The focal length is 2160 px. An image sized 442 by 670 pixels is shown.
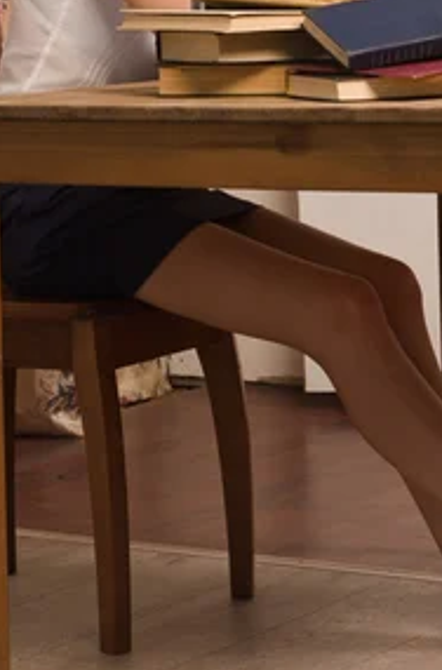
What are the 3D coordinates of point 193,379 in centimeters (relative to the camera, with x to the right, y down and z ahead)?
(-5, 9, 440)

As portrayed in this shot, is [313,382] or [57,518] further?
[313,382]

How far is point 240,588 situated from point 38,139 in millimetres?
838

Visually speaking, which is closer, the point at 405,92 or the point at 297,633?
the point at 405,92

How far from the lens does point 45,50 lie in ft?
8.41

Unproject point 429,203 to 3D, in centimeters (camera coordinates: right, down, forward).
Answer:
(38, -24, 398)

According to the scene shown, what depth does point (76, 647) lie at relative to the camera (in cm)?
254

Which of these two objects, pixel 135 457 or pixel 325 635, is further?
pixel 135 457

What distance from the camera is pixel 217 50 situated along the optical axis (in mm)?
2000

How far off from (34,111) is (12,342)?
0.51 meters

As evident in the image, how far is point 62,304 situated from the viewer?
8.11 feet

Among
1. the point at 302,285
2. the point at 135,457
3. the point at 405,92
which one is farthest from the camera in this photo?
the point at 135,457

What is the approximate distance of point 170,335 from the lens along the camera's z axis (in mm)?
2541

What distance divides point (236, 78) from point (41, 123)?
0.65ft

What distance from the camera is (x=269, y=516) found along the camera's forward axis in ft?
10.5

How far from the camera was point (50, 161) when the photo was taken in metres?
2.08

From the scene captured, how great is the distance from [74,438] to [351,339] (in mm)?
1656

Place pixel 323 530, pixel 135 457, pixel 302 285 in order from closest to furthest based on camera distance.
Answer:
1. pixel 302 285
2. pixel 323 530
3. pixel 135 457

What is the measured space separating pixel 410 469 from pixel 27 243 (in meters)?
0.52

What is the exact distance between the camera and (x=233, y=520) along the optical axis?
2717 millimetres

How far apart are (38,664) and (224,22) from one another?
2.82 ft

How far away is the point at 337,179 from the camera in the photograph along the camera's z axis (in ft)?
6.24

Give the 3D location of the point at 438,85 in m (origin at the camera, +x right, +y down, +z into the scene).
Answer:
(0.19, -0.22, 1.92)
